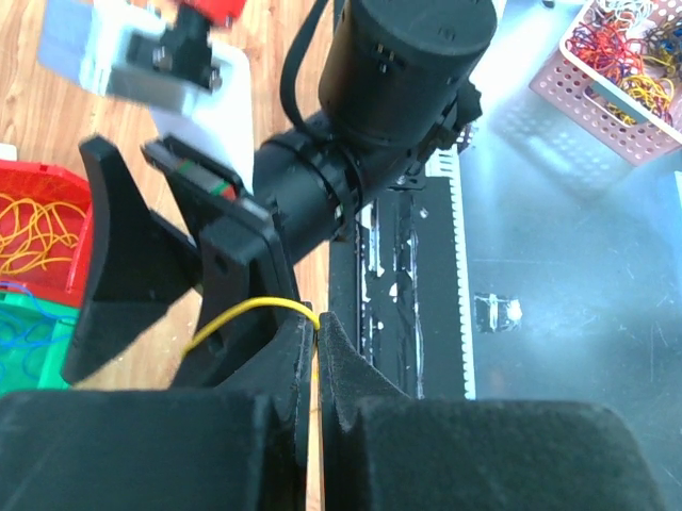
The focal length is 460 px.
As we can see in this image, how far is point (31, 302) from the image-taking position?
14.83 inches

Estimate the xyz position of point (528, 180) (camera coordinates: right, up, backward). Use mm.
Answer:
(246, 99, -619)

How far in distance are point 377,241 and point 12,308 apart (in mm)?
375

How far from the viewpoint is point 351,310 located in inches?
20.44

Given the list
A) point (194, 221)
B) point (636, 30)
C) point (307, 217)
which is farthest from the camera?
point (636, 30)

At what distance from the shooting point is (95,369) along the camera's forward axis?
0.225 meters

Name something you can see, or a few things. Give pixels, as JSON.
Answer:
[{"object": "thin yellow cable", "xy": [258, 302]}]

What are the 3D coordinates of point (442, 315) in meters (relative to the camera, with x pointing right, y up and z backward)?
(0.116, -0.069, -0.534)

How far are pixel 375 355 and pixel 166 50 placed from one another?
0.419 m

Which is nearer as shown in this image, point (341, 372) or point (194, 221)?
point (341, 372)

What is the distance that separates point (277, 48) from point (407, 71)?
1.591 ft

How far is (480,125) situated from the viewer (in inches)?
24.74

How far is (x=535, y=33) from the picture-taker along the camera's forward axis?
2.309 ft

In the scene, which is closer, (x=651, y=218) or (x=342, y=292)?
(x=342, y=292)

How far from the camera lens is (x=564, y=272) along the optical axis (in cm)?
58.8

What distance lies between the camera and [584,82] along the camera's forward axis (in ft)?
1.977

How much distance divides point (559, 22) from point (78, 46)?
780 mm

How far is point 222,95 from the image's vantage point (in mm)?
156
